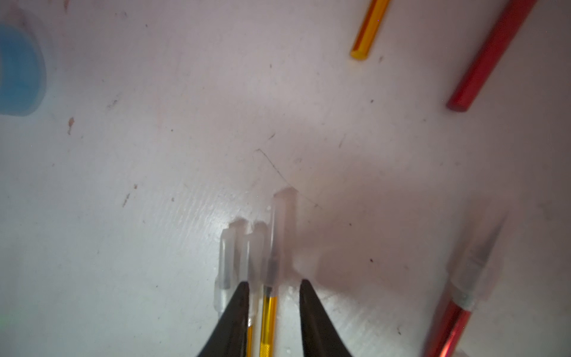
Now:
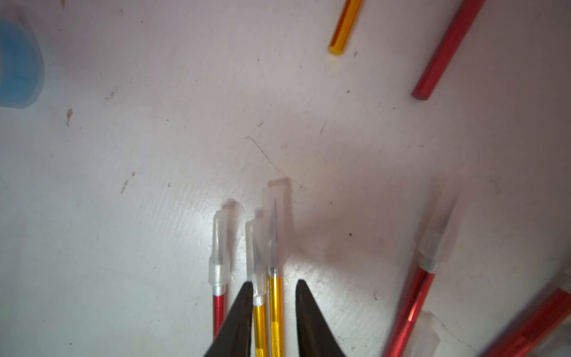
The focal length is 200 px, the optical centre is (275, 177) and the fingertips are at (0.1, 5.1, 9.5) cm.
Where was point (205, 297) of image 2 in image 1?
[209, 320]
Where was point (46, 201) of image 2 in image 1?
[47, 213]
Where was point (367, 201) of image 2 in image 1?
[391, 224]
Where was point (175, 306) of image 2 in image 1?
[177, 329]
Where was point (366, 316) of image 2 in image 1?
[387, 351]
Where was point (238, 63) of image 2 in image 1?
[249, 69]
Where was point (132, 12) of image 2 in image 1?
[136, 13]
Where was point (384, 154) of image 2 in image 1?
[412, 172]
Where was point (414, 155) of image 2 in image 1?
[447, 174]
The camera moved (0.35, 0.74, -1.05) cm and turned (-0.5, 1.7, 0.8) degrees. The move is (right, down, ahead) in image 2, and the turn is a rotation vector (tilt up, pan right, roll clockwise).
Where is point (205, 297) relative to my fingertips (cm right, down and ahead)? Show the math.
Match in image 1: (209, 320)
Lens distortion: small
Without the rotation = (209, 320) rotated by (0.5, -1.7, -0.8) degrees = (205, 320)
Parallax in y = 320 - 297 = 23 px
Pixels from centre = 320 - 177 = 143 px
Depth = (focal length * move down - pixels from centre * move ahead) / parallax = (200 * 0.74 - 143 * (-1.05)) / 23 = (148 - (-150.15)) / 23 = 298.15 / 23 = 13.0 cm
Right of the camera: about -4.6 cm
Down from the camera: about 7.2 cm
From the fingertips = (right, down, depth) - fingertips = (-4.6, 7.2, 13.0) - (0.1, 5.1, 9.5) = (-4.7, 2.1, 3.5) cm
Between the fingers? no
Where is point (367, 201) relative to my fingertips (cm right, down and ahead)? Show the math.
Match in image 1: (391, 224)
Lens distortion: small
Without the rotation = (391, 224) rotated by (0.5, -1.7, -0.8) degrees = (384, 220)
Parallax in y = 220 - 201 = 19 px
Pixels from centre = 220 - 177 = 43 px
Depth = (focal length * move down - pixels from centre * move ahead) / parallax = (200 * 0.74 - 43 * (-1.05)) / 19 = (148 - (-45.15)) / 19 = 193.15 / 19 = 10.2 cm
Right of the camera = (x - centre x) * depth / focal length = (367 - 275) * 10.2 / 200 = 4.7 cm
Down from the camera = (y - centre y) * depth / focal length = (201 - 177) * 10.2 / 200 = 1.2 cm
From the fingertips = (right, down, depth) - fingertips = (4.7, 1.2, 10.2) - (0.1, 5.1, 9.5) = (4.6, -3.9, 0.7) cm
Between the fingers? no
